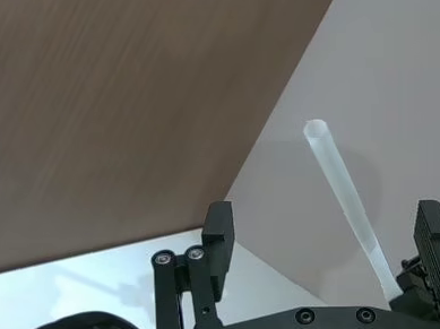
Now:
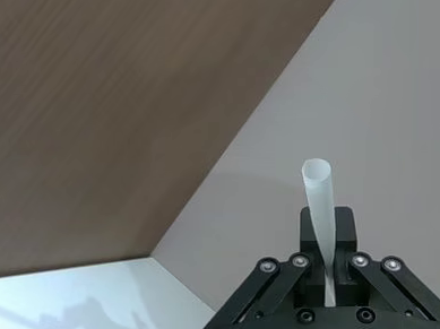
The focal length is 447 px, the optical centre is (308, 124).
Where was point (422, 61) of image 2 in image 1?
out of view
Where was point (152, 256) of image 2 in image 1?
hidden
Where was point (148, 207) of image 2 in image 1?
[204, 180]
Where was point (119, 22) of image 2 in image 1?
[145, 15]
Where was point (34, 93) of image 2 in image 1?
[81, 92]
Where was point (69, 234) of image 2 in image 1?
[136, 212]
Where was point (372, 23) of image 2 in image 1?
out of view
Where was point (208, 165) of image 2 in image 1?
[255, 135]
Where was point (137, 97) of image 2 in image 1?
[175, 82]
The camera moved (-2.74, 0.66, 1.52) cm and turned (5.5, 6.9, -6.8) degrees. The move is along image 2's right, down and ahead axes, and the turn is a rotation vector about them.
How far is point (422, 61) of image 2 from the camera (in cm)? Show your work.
Match in image 1: out of view, so can't triangulate
Depth ≈ 78.5 cm
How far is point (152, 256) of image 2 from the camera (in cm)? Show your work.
Match in image 1: hidden, so can't triangulate
Depth ≈ 82.1 cm
